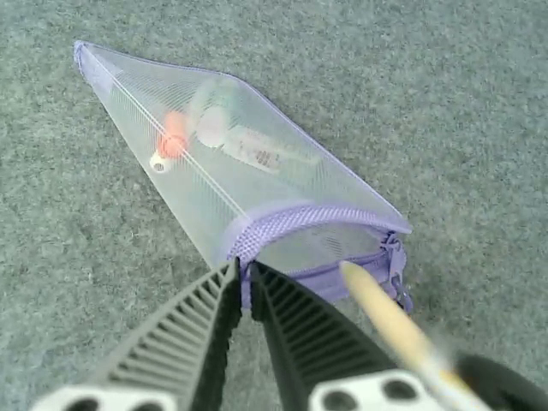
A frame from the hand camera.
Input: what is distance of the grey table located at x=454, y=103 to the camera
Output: 381 millimetres
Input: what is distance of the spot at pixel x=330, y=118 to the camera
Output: 342 millimetres
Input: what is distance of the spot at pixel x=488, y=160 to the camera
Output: 380 millimetres
